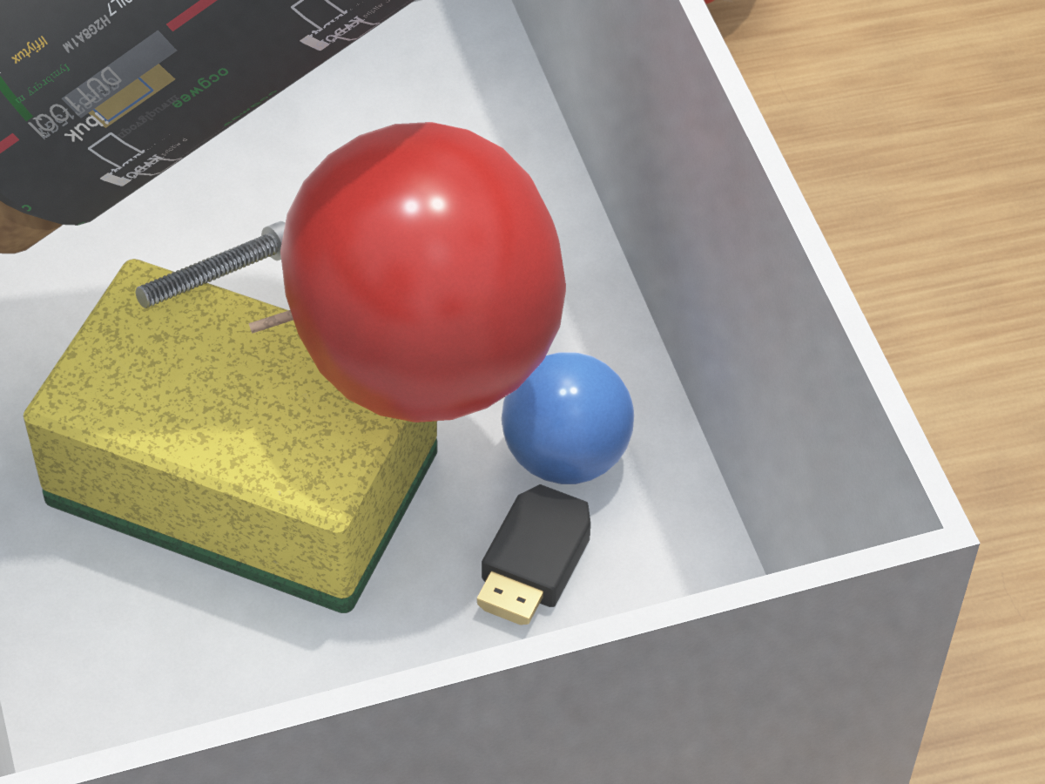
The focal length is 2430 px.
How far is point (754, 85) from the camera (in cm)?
71.6
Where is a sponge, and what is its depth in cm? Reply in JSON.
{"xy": [223, 442], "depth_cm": 58.4}
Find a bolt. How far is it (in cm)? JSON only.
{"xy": [213, 266], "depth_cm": 61.2}
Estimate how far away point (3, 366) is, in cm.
64.6
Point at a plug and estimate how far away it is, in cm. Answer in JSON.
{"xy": [534, 553], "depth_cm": 60.2}
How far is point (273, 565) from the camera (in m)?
0.59
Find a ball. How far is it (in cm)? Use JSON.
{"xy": [569, 419], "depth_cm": 60.1}
